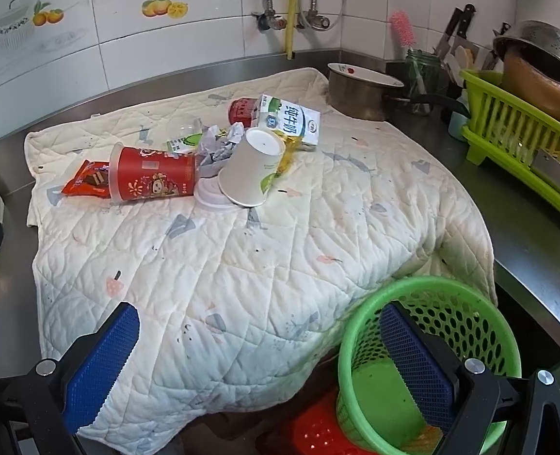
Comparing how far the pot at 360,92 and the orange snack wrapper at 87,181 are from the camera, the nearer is the orange snack wrapper.
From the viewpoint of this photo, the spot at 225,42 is 584mm away.
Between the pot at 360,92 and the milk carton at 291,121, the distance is 231mm.
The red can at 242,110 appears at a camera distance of 516mm.
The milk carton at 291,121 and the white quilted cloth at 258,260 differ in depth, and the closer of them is the white quilted cloth.
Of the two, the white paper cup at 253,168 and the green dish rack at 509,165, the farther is the green dish rack.
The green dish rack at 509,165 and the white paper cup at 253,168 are 480mm apart.
